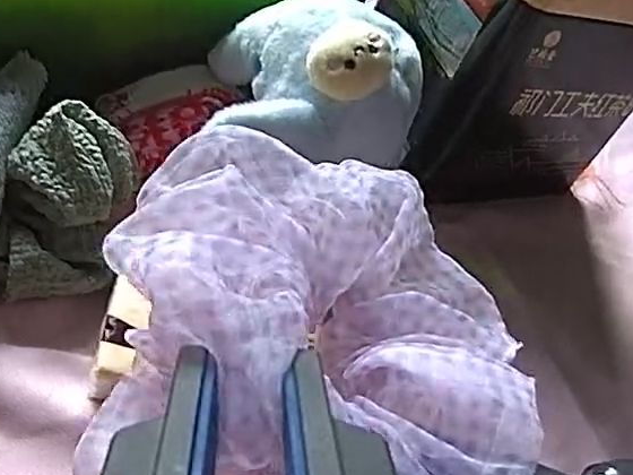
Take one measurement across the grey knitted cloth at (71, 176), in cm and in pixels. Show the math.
Actual size ≈ 6.8 cm
Edge pixels: (47, 296), (86, 105)
Size in the image = √((86 - 47)² + (296 - 105)²) = 195 px
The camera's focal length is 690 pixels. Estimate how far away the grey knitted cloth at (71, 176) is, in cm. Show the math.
Depth = focal length · actual size / size in the image = 690 · 6.8 / 195 = 24.1 cm
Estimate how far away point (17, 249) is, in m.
0.226
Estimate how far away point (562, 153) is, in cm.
32.9
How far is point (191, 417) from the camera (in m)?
0.097
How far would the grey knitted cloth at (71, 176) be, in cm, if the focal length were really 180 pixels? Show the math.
Depth = focal length · actual size / size in the image = 180 · 6.8 / 195 = 6.3 cm
